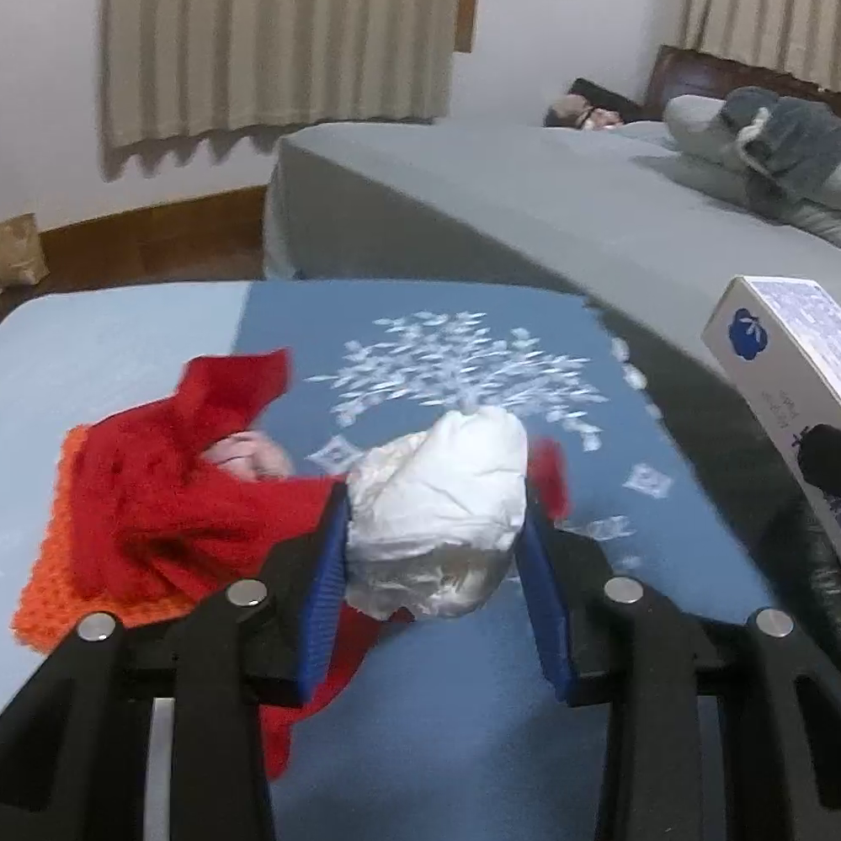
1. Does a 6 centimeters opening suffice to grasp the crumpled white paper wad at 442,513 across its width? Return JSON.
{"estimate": true}
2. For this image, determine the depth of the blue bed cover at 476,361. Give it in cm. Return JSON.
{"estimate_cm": 39.7}
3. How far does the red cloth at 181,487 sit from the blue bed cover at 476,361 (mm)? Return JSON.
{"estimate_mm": 242}
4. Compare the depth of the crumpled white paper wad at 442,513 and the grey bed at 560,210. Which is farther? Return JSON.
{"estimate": "grey bed"}
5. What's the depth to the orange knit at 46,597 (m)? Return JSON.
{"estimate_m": 0.164}
